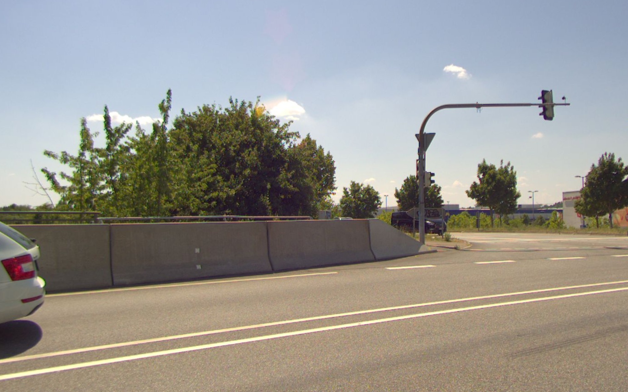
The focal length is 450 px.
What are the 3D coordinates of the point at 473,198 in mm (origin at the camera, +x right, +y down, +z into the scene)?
(19815, 259, 56088)

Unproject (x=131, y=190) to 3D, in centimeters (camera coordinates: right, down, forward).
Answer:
(-601, -16, 1482)

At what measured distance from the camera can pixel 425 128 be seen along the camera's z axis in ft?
61.0

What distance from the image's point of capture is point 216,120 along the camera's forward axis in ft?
66.6

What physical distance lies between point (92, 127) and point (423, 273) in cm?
1156

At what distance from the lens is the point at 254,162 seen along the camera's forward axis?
18877mm

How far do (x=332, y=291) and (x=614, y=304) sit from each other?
14.2 ft

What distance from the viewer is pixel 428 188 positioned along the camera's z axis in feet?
218

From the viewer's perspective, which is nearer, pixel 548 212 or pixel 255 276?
pixel 255 276

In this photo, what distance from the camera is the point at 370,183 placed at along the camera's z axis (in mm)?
76159

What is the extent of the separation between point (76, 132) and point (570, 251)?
1541cm

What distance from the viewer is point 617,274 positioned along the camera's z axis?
964 cm

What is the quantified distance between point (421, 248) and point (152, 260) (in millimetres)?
8902

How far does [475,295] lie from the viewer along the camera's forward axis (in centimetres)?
734

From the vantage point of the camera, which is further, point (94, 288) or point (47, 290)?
point (94, 288)

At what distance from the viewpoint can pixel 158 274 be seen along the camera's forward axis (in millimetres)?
9068

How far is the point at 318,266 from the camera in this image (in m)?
10.6

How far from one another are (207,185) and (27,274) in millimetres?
13890

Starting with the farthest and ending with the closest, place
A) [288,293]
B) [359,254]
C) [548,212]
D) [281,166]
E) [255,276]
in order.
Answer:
[548,212] > [281,166] > [359,254] > [255,276] > [288,293]

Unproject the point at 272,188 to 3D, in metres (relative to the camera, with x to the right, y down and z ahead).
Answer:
(-2.02, -0.33, 21.95)

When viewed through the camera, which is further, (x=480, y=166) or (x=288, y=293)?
(x=480, y=166)

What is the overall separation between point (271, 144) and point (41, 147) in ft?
31.0

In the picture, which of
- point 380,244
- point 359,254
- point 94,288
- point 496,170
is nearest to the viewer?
point 94,288
